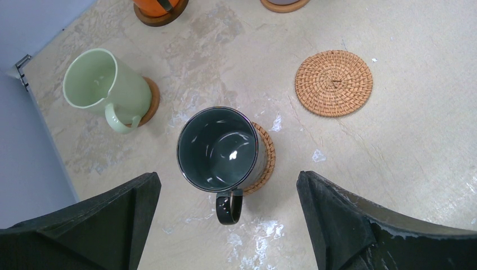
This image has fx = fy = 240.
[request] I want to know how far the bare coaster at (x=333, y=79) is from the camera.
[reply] Around 0.325 metres.
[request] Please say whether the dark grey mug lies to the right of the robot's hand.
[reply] Nope.
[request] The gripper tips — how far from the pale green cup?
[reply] Around 0.241 metres.
